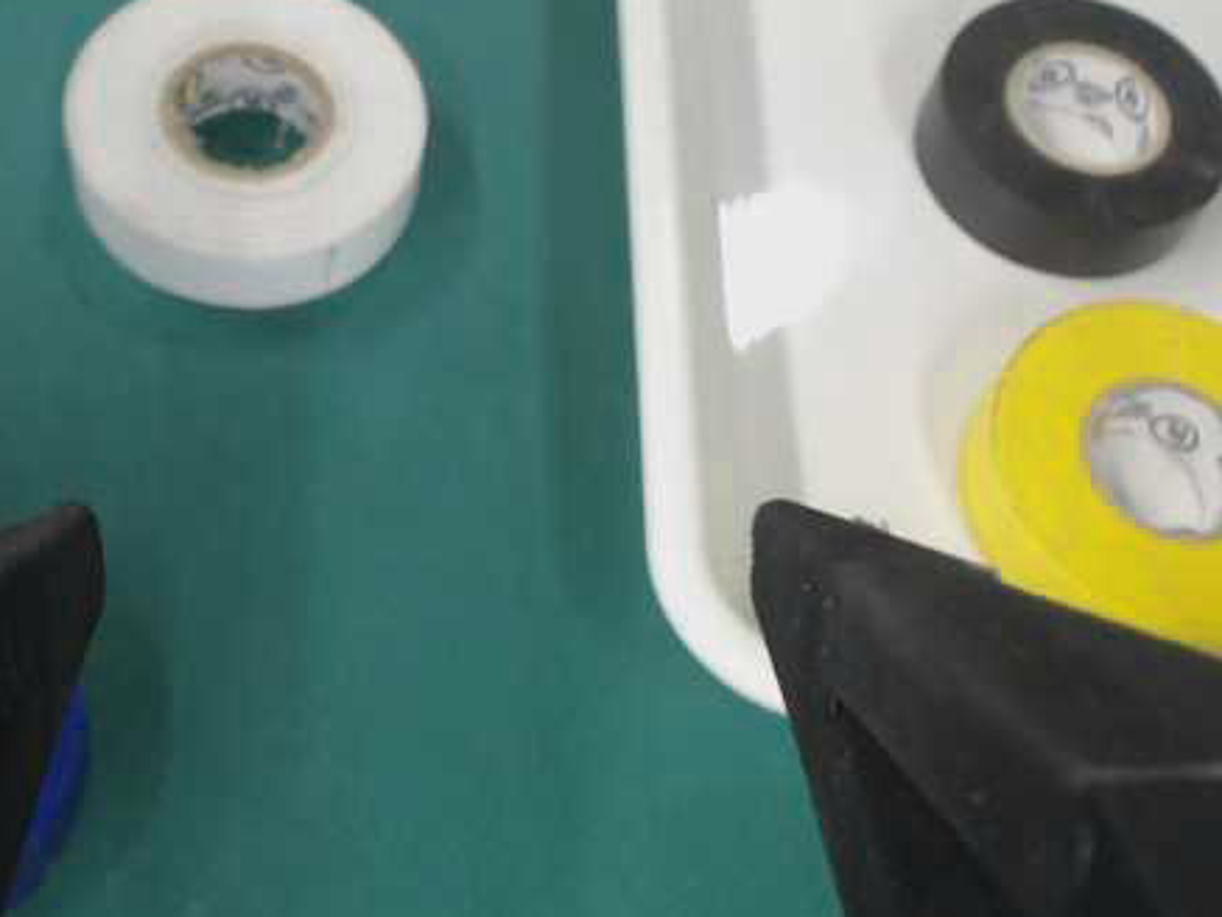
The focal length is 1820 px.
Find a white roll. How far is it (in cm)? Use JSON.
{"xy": [244, 110], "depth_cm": 39.8}
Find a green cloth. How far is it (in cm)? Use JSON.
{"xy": [429, 817], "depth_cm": 32.9}
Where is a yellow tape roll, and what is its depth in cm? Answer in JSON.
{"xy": [1156, 487], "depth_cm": 36.7}
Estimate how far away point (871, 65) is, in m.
0.425
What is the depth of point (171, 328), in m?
0.373
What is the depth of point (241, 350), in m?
0.373
